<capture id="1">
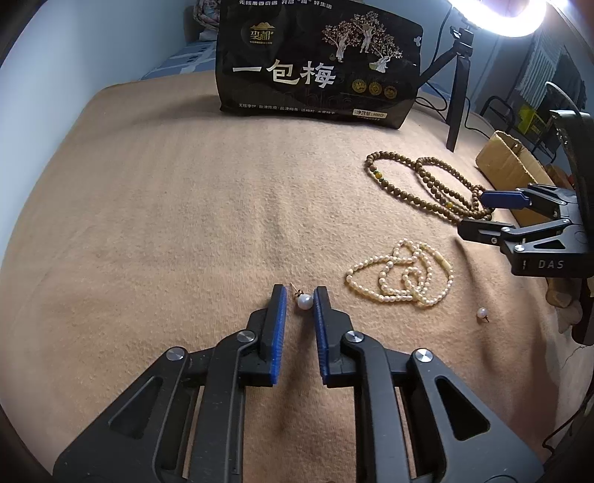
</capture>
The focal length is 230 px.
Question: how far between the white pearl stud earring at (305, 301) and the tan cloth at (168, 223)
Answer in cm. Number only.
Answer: 10.6

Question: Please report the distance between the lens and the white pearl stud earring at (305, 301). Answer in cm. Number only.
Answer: 12.3

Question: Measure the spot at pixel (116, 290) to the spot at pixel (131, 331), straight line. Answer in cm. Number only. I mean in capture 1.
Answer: 3.0

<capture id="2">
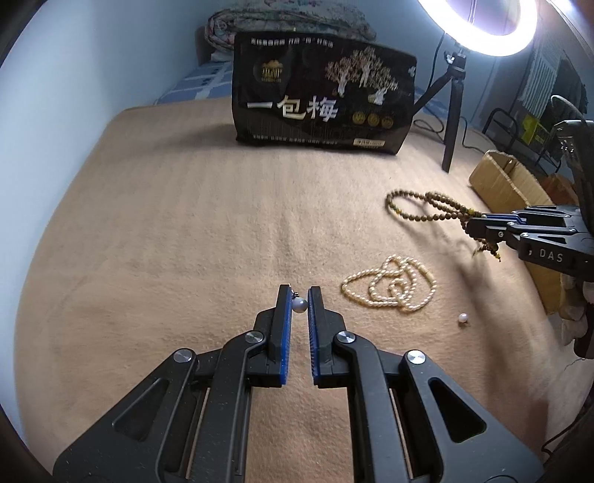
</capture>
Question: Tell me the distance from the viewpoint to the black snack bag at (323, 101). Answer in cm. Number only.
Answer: 25.0

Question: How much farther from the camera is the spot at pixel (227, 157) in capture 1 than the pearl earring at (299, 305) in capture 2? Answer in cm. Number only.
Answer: 6.5

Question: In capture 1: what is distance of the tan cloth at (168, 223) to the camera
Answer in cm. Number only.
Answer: 14.2

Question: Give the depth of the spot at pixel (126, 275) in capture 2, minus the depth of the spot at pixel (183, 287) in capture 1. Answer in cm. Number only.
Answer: 3.4

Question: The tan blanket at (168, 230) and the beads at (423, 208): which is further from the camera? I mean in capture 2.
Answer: beads

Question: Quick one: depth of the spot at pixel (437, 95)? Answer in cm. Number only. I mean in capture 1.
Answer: 48.4

